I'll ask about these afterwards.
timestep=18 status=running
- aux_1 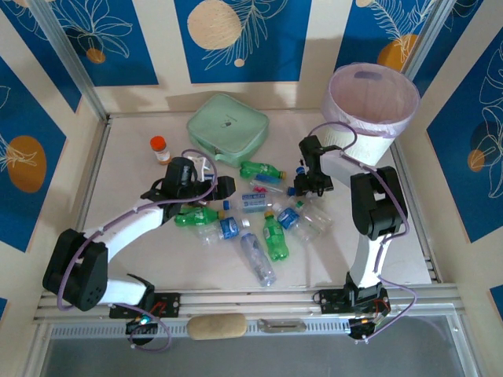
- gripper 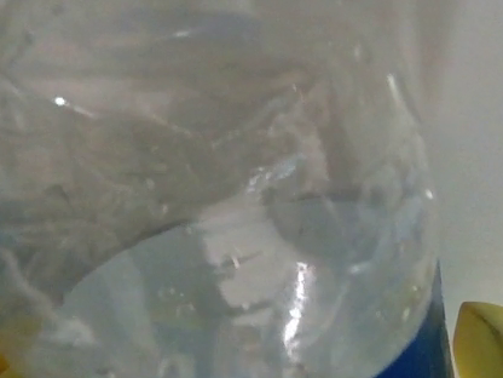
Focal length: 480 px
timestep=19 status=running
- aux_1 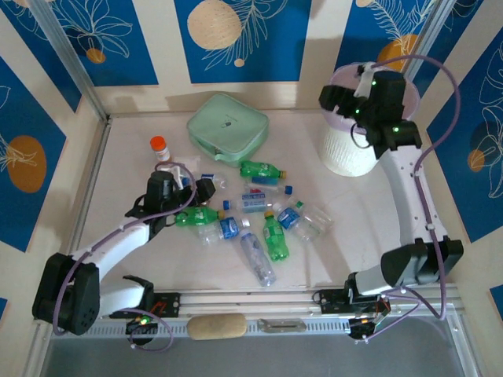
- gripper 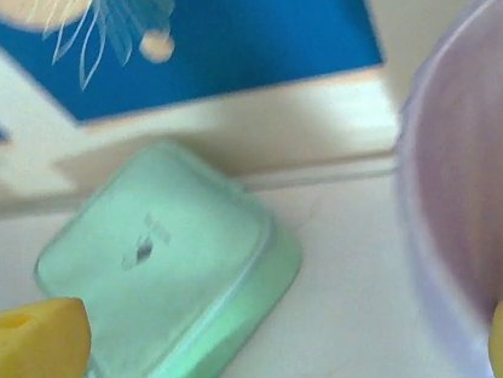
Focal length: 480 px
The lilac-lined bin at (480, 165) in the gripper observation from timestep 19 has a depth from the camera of 27.8 centimetres.
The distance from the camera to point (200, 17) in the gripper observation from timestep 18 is 8.0 centimetres.
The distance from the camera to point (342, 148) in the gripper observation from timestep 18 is 8.3 centimetres.
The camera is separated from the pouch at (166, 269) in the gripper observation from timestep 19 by 50.0 centimetres.
